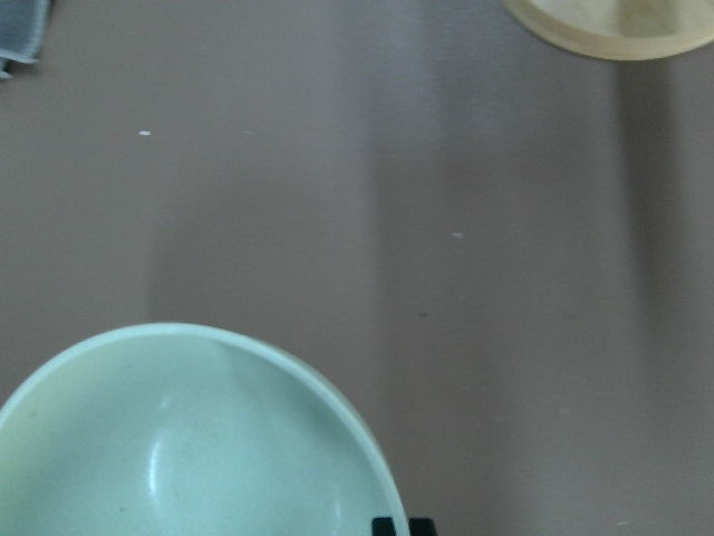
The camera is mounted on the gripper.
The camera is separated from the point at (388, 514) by 0.199 metres.
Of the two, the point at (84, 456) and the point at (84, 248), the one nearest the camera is the point at (84, 456).
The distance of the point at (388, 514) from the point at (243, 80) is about 0.228 metres.
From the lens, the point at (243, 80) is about 0.284 metres away.
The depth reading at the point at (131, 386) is 0.200 metres.
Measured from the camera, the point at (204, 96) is 0.287 metres away.
